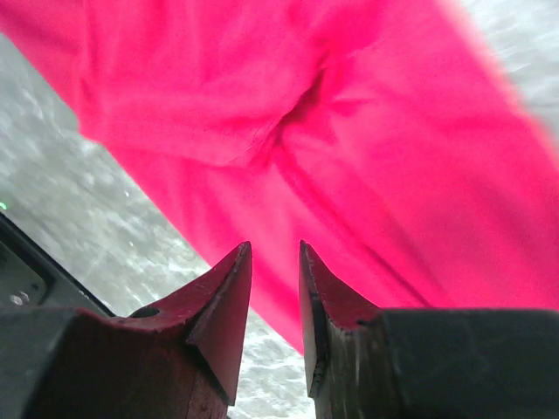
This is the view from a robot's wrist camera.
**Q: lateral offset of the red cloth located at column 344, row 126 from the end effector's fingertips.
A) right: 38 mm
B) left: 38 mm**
A

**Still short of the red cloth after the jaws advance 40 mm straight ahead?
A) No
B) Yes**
B

